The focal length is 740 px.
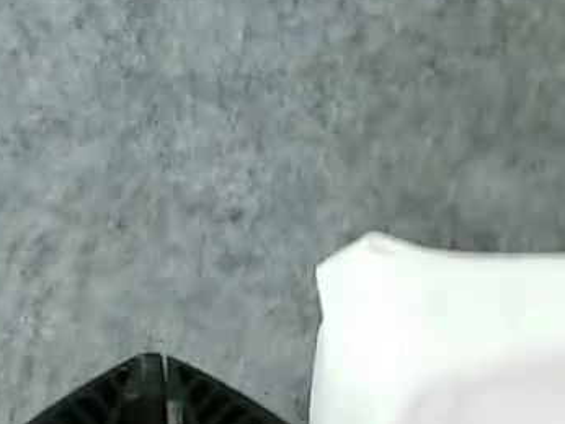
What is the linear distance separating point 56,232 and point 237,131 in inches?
2.44

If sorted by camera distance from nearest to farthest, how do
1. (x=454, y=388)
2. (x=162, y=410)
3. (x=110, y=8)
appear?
(x=162, y=410), (x=110, y=8), (x=454, y=388)

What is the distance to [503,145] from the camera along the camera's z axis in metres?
0.227

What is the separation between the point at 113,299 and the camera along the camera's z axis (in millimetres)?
223

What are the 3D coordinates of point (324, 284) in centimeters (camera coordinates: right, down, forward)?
(1.3, 2.2, 22.8)

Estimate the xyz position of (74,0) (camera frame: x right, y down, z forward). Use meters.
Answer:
(-0.058, -0.059, 0.205)

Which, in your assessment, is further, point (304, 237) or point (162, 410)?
point (304, 237)

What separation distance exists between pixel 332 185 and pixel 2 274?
103 millimetres

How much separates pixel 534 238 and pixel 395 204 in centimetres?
4.3

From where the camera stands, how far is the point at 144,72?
211mm

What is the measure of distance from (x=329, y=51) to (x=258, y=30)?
0.81 inches

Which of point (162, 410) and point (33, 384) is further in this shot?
point (33, 384)

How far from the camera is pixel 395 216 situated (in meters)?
0.227

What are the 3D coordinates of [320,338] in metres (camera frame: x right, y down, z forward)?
(0.012, 0.039, 0.231)

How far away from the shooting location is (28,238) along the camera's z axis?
0.712ft

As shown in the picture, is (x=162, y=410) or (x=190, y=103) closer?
(x=162, y=410)

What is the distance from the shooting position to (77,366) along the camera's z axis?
22.7 centimetres

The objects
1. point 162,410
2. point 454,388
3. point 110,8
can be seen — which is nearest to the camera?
point 162,410

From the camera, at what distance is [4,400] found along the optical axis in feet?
0.746

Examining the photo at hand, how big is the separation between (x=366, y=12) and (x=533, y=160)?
6.5 centimetres

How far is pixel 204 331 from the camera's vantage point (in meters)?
0.228

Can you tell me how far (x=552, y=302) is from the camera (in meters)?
0.231

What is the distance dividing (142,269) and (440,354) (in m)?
0.097
